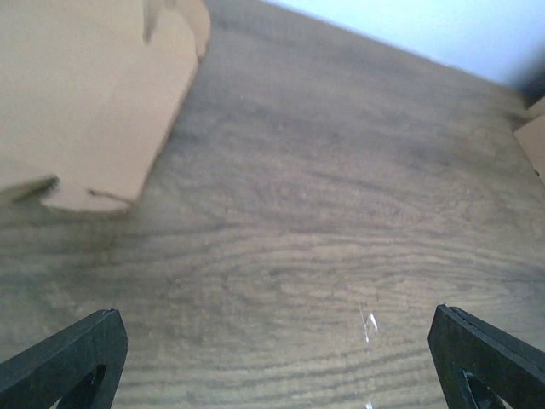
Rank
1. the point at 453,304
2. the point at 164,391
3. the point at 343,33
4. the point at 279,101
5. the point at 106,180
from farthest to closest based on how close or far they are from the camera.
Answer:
the point at 343,33 > the point at 279,101 > the point at 453,304 > the point at 106,180 > the point at 164,391

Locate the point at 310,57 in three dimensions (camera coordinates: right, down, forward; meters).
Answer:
(0.046, -0.198, 0.440)

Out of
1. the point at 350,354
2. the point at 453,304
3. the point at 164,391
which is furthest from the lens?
the point at 453,304

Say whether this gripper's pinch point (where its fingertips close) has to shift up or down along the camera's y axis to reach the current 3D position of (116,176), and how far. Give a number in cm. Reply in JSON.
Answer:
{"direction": "up", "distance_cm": 5.6}

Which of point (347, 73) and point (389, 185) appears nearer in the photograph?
point (389, 185)

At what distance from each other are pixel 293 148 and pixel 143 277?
0.192m

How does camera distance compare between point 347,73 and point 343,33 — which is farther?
point 343,33

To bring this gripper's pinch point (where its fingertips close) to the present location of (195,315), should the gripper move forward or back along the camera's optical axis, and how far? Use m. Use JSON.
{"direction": "forward", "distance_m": 0.131}

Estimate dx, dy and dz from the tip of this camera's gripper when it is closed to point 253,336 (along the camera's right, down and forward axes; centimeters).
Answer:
(-1.6, 5.6, 13.9)

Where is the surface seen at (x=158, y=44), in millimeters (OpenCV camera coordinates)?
(-113, -157, 320)

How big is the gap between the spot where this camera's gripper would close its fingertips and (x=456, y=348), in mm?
46

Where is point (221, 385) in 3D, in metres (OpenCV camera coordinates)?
(-0.035, 0.113, 0.211)

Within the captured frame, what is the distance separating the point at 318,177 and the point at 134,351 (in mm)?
219

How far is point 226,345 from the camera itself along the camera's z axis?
0.735 ft

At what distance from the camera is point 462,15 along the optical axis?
54.7 centimetres

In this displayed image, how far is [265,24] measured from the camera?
438 millimetres

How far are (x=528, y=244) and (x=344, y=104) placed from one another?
294 millimetres

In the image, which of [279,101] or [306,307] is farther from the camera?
[279,101]

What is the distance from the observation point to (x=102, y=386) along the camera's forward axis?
0.276ft

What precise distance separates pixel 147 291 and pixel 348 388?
159 mm

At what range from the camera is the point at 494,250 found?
386mm

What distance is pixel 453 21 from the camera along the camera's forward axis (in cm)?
55.5

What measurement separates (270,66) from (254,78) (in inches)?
1.50

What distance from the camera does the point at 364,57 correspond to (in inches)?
19.52

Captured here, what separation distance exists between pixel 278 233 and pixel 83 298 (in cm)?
14.9

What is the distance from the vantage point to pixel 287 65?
411 millimetres

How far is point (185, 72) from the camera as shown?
0.312 metres
